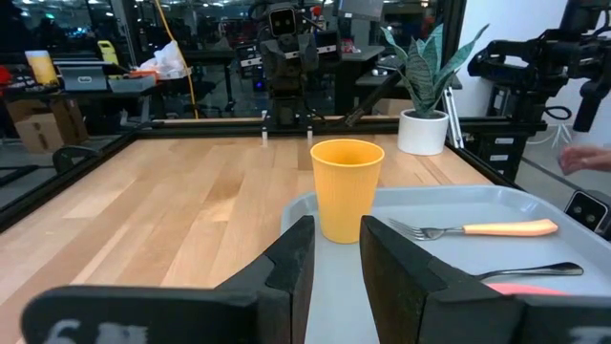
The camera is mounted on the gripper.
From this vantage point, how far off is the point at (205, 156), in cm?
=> 67.2 cm
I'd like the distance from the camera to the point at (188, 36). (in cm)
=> 302.6 cm
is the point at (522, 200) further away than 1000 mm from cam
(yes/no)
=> no
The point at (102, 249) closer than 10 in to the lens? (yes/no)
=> no
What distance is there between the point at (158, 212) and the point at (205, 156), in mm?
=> 236 mm
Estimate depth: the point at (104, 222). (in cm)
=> 43.1 cm
